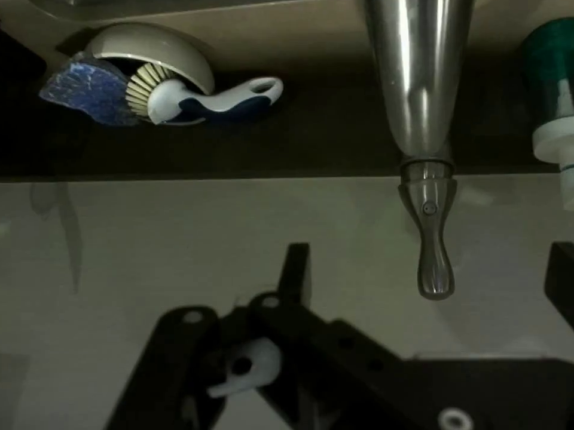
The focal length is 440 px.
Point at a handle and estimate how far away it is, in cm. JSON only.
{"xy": [243, 102], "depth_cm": 46.3}
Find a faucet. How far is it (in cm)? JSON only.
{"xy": [416, 27], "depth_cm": 17.3}
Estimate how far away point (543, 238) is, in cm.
45.2
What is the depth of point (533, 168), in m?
0.451
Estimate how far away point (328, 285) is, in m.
0.485
